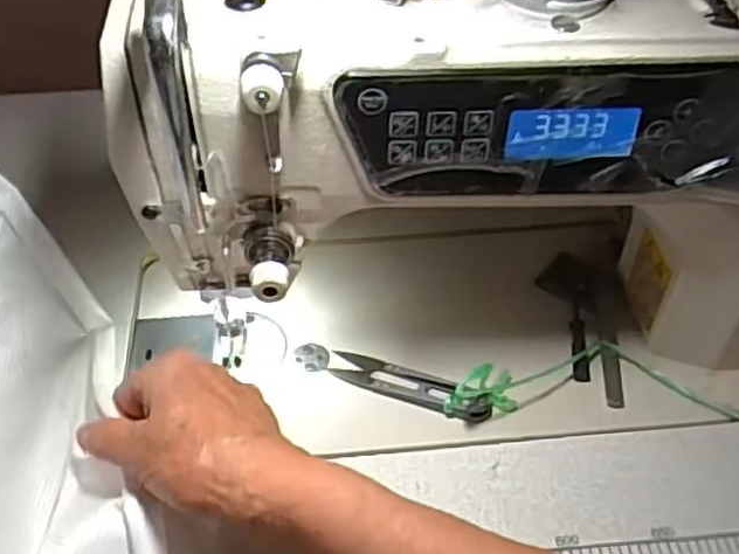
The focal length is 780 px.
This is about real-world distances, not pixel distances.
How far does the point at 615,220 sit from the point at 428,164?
23.6 cm

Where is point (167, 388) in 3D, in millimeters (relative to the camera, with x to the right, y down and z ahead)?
(-91, 51, 349)

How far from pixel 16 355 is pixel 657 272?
0.375 metres

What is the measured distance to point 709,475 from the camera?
0.411 meters

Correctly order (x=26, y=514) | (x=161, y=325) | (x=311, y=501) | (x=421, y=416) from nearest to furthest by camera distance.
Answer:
(x=311, y=501), (x=26, y=514), (x=421, y=416), (x=161, y=325)

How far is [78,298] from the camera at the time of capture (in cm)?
47.8

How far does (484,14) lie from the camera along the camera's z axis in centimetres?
32.9

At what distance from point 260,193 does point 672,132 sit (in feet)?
0.592

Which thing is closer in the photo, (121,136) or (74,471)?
(121,136)

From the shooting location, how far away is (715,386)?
44.5cm

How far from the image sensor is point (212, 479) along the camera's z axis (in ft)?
1.052

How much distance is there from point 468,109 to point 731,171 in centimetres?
11.9

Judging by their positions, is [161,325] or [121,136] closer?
[121,136]

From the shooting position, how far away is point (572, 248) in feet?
1.703

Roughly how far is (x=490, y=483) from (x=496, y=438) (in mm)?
29

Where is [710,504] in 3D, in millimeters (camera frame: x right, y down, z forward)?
(176, 118, 399)

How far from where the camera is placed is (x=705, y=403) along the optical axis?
1.432ft

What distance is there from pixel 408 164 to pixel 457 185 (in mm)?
26

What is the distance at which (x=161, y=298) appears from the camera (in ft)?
1.673

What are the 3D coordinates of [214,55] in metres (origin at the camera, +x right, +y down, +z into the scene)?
(-0.061, -0.087, 0.313)

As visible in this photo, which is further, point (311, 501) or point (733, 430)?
point (733, 430)

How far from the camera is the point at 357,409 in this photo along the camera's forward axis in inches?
17.38

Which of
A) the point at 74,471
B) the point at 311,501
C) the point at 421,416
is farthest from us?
the point at 421,416
